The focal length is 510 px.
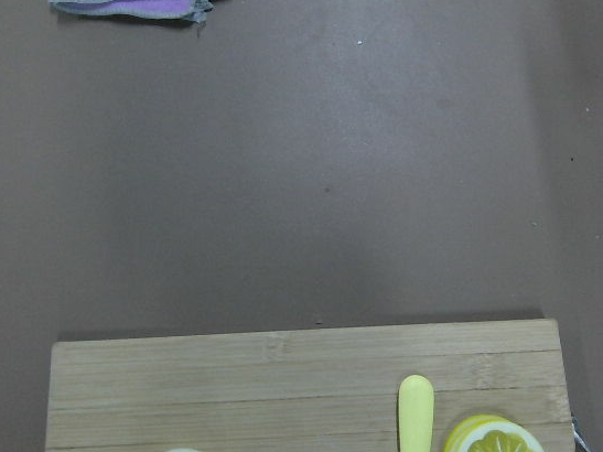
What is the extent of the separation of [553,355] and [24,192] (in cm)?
38.2

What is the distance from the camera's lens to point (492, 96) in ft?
1.264

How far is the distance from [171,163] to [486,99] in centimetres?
24.3

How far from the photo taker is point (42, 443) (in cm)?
33.6

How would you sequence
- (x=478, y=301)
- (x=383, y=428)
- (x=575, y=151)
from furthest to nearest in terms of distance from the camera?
(x=575, y=151)
(x=478, y=301)
(x=383, y=428)

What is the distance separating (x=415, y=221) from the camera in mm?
365

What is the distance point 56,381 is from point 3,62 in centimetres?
24.4

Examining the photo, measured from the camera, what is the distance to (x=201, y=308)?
0.354 metres

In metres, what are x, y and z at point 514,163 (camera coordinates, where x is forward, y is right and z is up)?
(0.373, 0.159, 0.046)

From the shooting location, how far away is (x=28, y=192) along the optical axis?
37.4 centimetres

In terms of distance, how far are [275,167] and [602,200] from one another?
0.242 m

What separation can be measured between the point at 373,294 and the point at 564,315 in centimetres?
13.5

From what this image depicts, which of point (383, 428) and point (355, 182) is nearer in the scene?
point (383, 428)

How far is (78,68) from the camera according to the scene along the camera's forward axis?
1.293 feet

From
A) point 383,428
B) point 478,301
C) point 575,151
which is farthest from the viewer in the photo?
point 575,151

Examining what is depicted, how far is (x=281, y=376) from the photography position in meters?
0.327

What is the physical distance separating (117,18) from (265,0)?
116 mm

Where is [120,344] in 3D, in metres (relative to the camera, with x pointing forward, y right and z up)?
(0.334, -0.116, -0.076)

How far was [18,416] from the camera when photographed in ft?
1.116

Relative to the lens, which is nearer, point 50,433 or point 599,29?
point 50,433

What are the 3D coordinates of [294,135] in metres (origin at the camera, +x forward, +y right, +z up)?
(0.381, -0.005, 0.068)

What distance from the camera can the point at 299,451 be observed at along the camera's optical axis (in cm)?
31.7

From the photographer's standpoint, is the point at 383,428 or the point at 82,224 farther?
the point at 82,224
